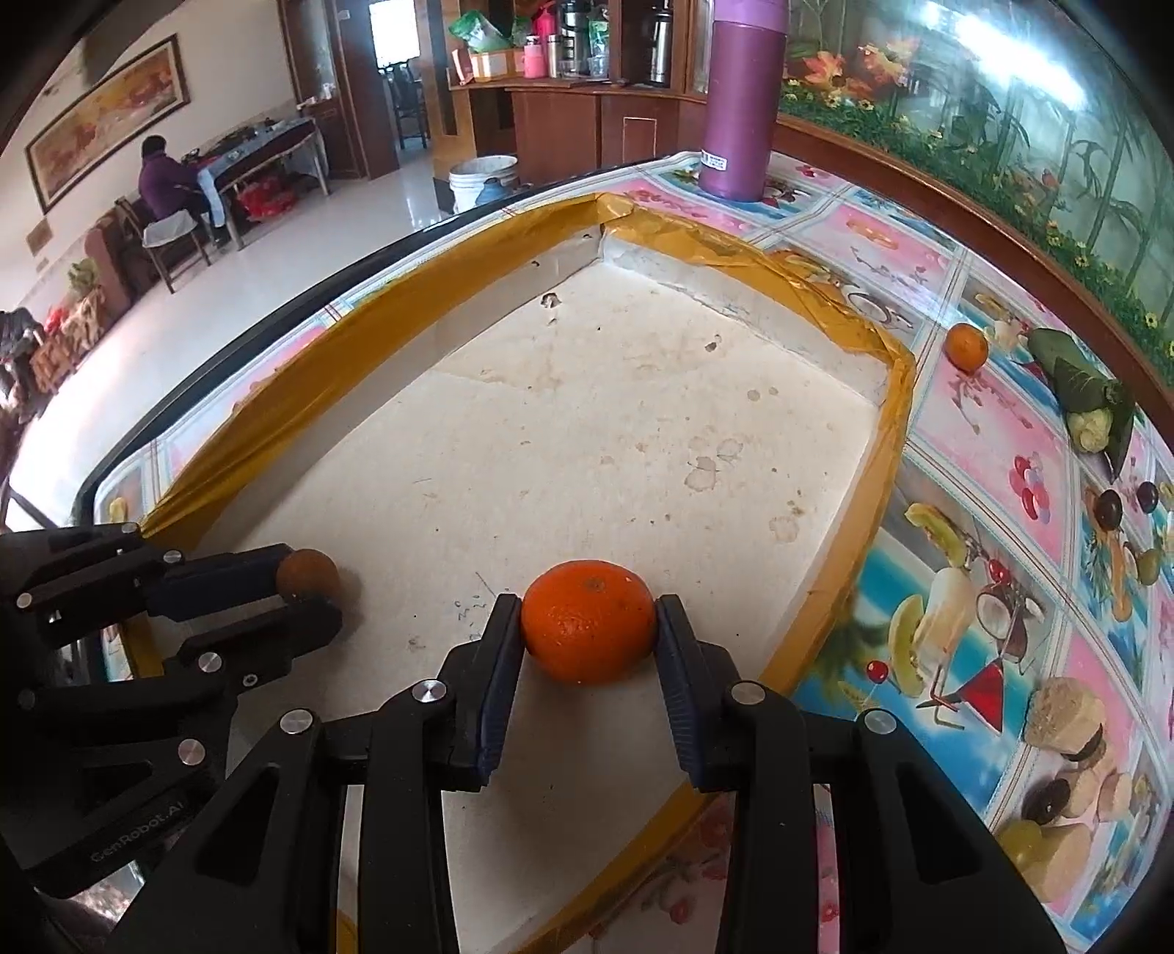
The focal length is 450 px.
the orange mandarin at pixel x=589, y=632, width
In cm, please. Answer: 3.3 cm.
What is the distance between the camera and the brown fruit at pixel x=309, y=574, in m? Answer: 0.126 m.
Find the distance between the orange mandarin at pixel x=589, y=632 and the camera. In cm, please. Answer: 10.1 cm.
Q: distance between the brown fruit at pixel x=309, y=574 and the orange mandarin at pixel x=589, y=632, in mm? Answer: 94 mm.
